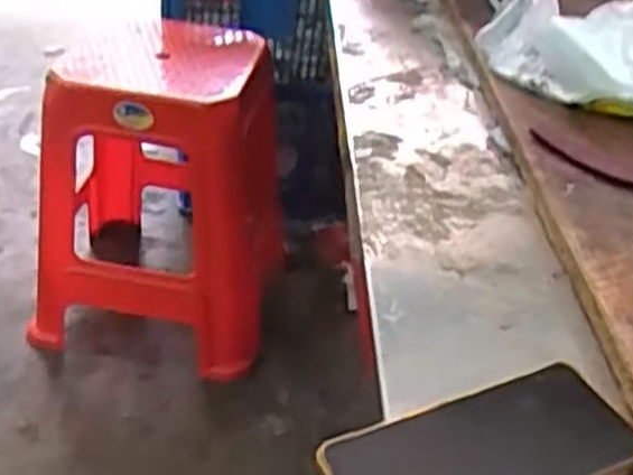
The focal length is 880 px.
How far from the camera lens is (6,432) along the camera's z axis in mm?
1362

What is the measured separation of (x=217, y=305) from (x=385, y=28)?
65.4 centimetres

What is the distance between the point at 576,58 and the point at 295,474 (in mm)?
822

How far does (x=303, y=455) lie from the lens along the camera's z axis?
4.399 feet

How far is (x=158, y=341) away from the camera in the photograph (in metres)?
1.48

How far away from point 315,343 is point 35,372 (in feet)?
1.61

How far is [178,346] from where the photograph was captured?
4.838 feet

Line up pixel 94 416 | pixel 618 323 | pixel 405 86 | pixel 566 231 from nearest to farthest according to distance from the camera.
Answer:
pixel 618 323
pixel 566 231
pixel 405 86
pixel 94 416

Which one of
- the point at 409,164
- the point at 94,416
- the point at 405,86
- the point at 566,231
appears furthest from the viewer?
the point at 94,416

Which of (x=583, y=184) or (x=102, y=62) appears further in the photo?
(x=102, y=62)

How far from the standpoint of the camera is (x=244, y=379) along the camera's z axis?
150.0cm

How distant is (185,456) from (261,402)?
0.16 meters

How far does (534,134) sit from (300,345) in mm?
900

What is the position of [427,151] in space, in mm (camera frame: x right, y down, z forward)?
(89, -69, 715)

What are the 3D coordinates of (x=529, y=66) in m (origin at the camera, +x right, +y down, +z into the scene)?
(0.185, -0.148, 0.778)

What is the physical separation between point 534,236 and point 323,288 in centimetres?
107.0

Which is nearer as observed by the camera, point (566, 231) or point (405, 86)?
point (566, 231)

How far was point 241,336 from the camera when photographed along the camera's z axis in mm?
1499

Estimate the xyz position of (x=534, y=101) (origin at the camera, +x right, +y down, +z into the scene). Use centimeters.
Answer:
(18.7, -11.6, 76.6)

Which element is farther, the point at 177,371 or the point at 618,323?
the point at 177,371

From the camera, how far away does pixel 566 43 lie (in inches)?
27.30

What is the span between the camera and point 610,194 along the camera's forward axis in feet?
2.11

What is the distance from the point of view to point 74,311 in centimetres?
150.2
